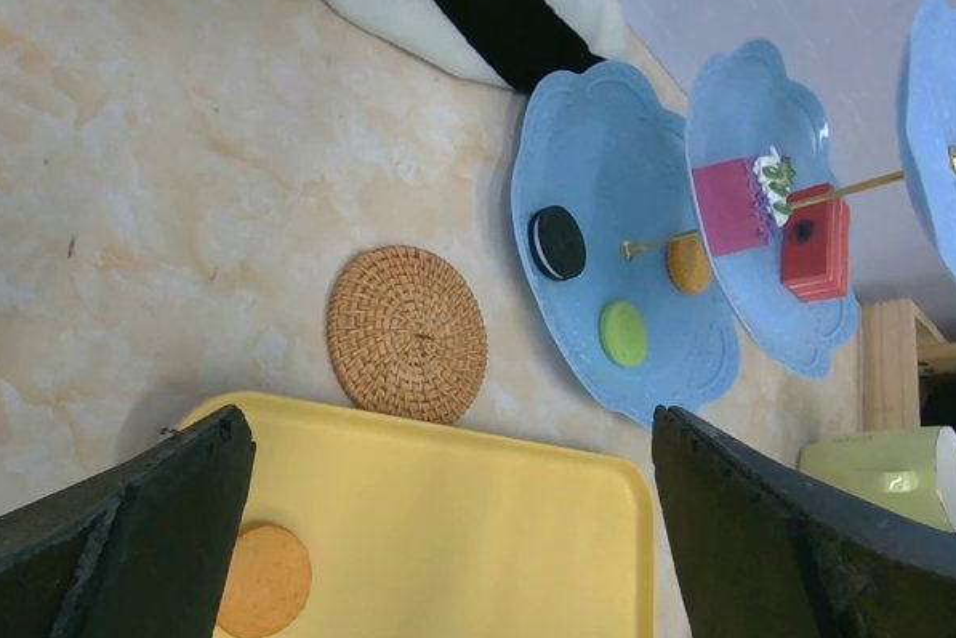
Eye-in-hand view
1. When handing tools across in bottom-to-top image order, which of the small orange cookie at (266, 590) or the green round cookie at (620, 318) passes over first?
the small orange cookie
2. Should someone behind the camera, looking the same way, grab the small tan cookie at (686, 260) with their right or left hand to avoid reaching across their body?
right
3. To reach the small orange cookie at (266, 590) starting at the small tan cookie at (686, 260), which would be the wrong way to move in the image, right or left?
right
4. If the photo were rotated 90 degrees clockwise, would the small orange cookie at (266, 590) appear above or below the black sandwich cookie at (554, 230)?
above
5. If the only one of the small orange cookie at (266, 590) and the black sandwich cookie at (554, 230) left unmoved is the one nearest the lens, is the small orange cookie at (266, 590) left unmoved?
yes
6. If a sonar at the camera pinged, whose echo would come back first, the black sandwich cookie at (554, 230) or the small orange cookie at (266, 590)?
the small orange cookie
